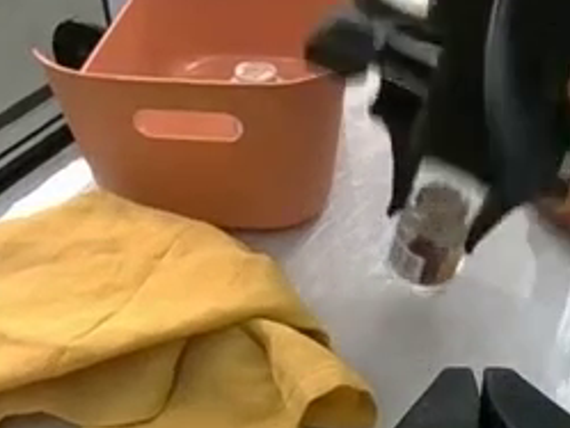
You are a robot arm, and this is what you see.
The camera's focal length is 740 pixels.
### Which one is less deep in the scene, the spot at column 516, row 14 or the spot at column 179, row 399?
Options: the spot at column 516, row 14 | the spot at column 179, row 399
the spot at column 516, row 14

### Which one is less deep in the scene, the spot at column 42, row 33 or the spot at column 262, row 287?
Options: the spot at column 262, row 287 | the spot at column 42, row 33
the spot at column 262, row 287

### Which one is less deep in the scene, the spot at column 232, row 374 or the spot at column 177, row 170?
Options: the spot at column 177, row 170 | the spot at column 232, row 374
the spot at column 232, row 374

